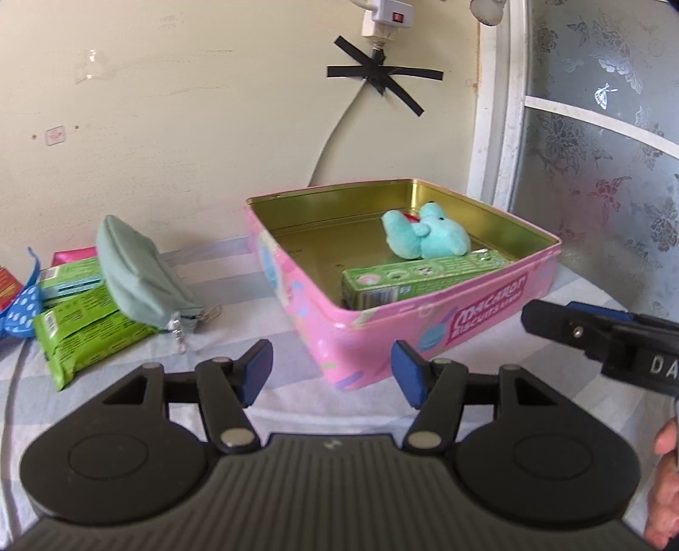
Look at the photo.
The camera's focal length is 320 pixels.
distance from camera to point (x=281, y=221)? 0.450 metres
Measure point (x=526, y=349) to point (x=239, y=106), straight line. 0.448 metres
How far is point (x=556, y=214) from where the picture was taken? 0.483 metres
